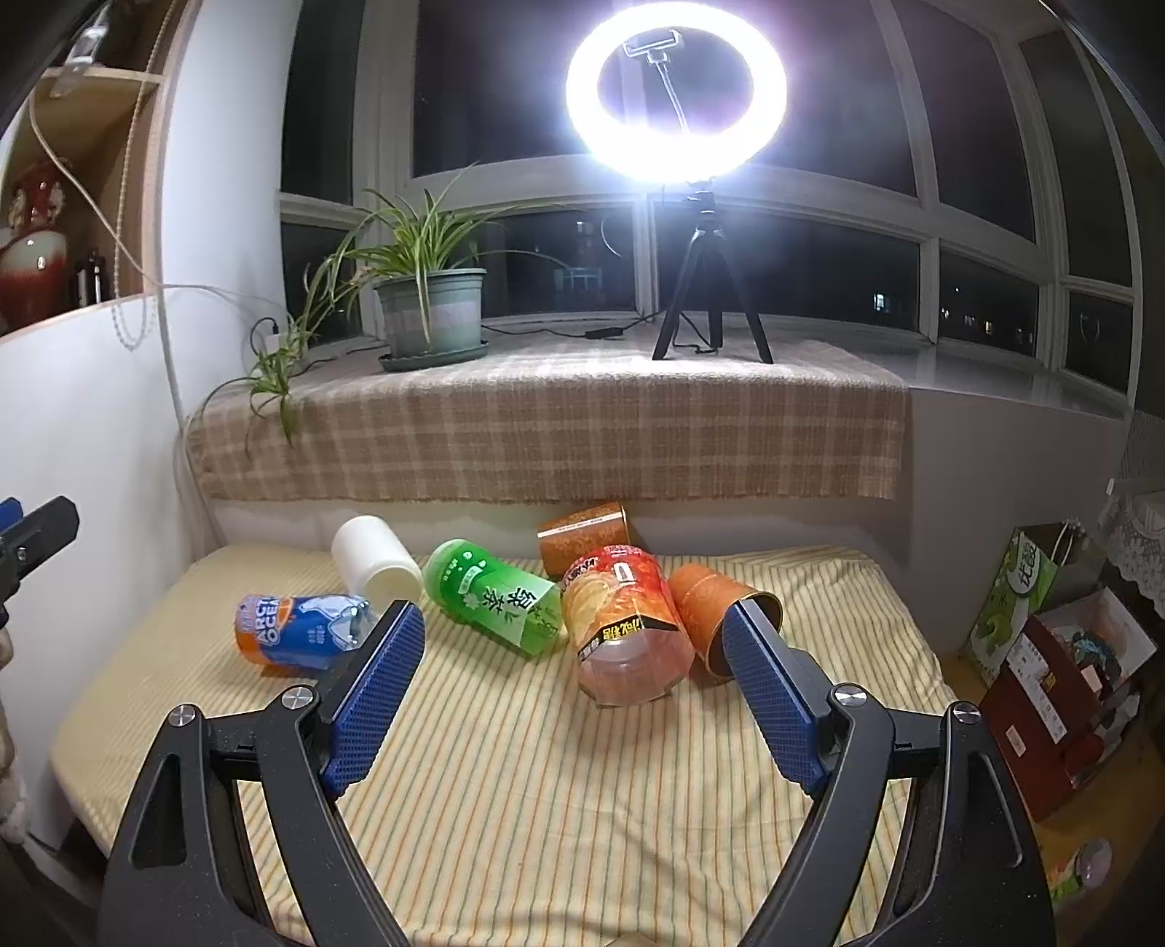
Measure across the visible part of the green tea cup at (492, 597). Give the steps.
Actual size ≈ 5.9 cm
Edge pixels: (477, 631), (509, 564)
Apparent size = √((509 - 477)² + (631 - 564)²) = 74 px
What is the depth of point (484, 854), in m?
0.18
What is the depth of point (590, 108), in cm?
38.0
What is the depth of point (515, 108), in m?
0.85
